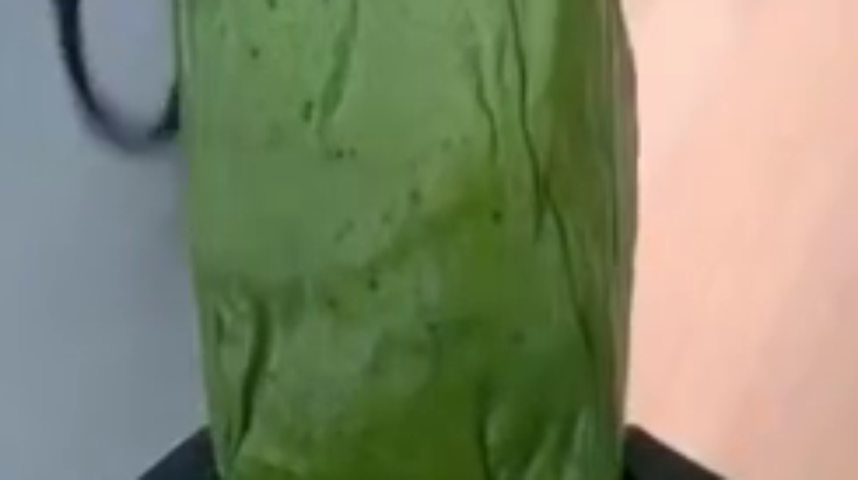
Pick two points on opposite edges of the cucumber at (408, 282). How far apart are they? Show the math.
Real size ≈ 3.3 cm
Edges: (195, 293), (632, 271)
Apparent size = sqrt((632 - 195)^2 + (293 - 271)^2) = 438 px
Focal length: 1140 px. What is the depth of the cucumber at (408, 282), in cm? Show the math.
Distance = focal length * real size / apparent size = 1140 * 3.3 / 438 = 8.6 cm
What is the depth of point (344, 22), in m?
0.079
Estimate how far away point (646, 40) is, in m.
0.412
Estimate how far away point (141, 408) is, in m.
1.291
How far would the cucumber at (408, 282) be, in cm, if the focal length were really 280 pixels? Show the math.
Distance = focal length * real size / apparent size = 280 * 3.3 / 438 = 2.1 cm
